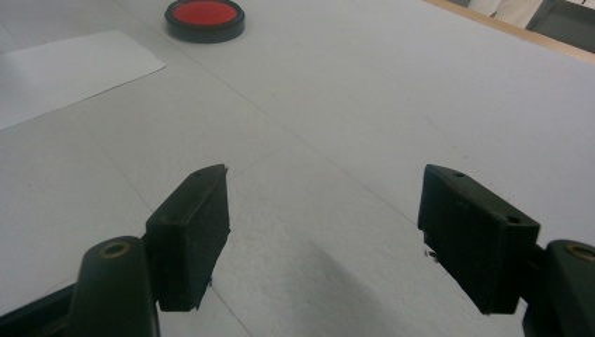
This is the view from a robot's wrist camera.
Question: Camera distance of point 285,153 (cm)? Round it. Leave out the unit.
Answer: 18

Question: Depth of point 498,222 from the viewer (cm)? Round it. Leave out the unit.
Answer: 7

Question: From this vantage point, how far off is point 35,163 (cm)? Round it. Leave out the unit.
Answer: 16

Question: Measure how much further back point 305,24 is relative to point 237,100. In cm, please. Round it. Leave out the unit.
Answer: 9

